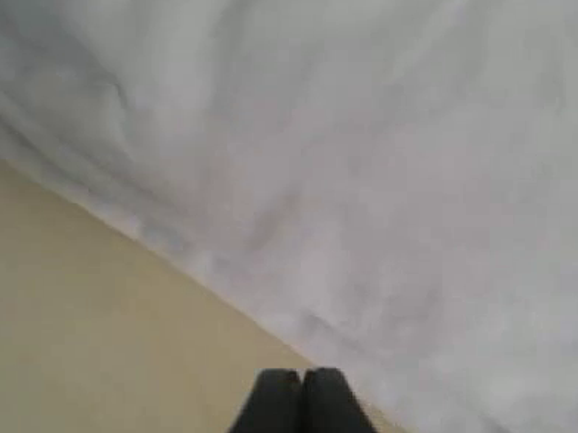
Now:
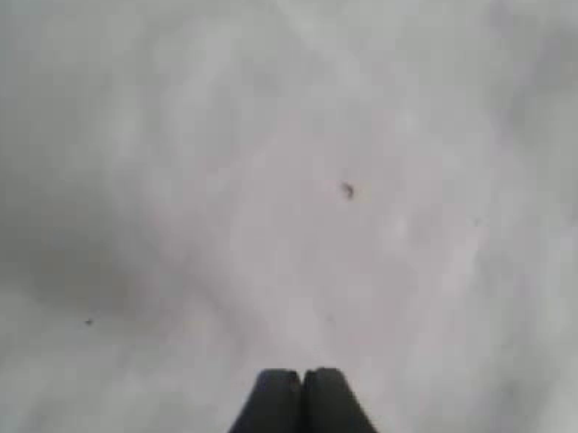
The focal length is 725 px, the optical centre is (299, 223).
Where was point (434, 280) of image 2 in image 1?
out of view
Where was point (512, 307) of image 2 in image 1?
out of view
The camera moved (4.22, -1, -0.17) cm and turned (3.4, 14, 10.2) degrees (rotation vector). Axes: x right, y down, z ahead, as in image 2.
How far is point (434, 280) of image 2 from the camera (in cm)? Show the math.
In image 1: out of view, so can't triangulate
Estimated depth ≈ 14.9 cm
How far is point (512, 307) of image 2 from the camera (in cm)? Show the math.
In image 1: out of view, so can't triangulate
Estimated depth ≈ 14.8 cm
